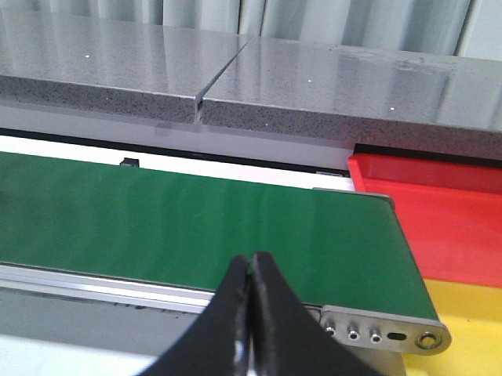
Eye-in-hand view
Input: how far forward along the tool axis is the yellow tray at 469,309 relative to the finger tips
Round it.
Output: About 17 cm along the axis.
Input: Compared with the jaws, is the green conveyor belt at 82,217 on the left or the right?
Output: Confirmed: left.
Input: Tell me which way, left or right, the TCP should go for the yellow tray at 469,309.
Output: Right for the yellow tray at 469,309.
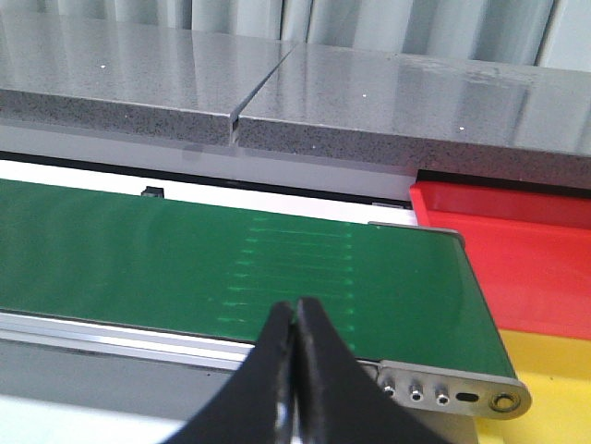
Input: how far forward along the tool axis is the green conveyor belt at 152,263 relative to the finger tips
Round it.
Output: About 18 cm along the axis.
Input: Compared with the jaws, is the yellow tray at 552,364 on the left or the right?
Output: Confirmed: right.
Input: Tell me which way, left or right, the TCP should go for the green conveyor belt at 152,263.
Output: Left for the green conveyor belt at 152,263.
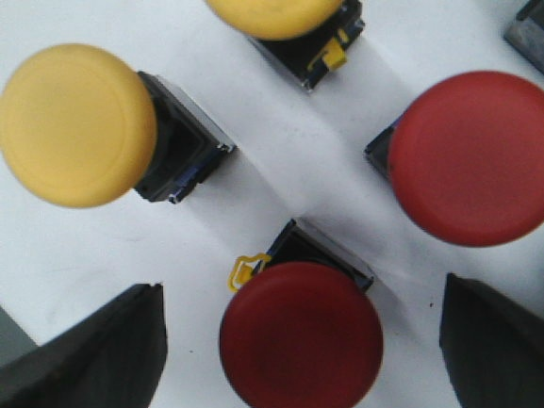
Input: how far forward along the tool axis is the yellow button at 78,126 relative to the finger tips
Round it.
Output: About 1 cm along the axis.
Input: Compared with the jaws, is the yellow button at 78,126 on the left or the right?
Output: Confirmed: left.
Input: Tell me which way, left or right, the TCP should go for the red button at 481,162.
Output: Right for the red button at 481,162.
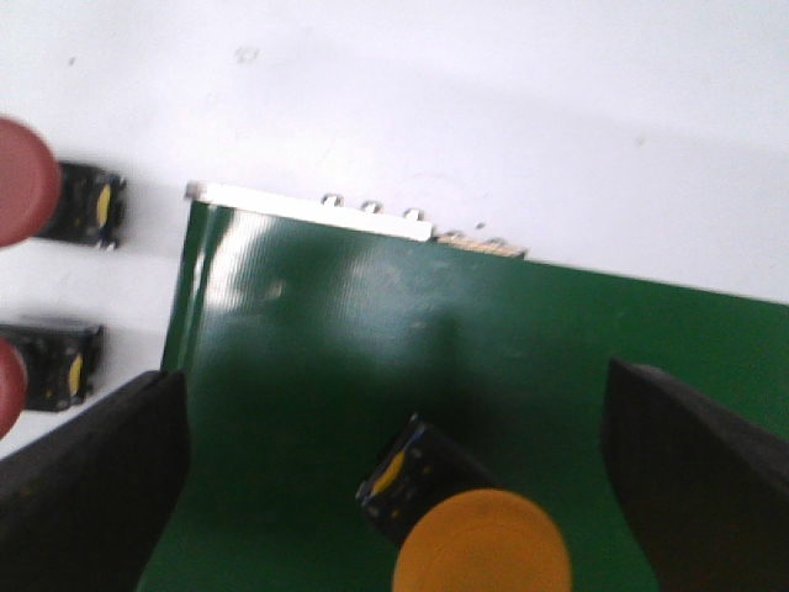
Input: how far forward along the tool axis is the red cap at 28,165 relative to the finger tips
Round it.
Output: About 8 cm along the axis.
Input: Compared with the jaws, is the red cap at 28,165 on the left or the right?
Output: Confirmed: left.
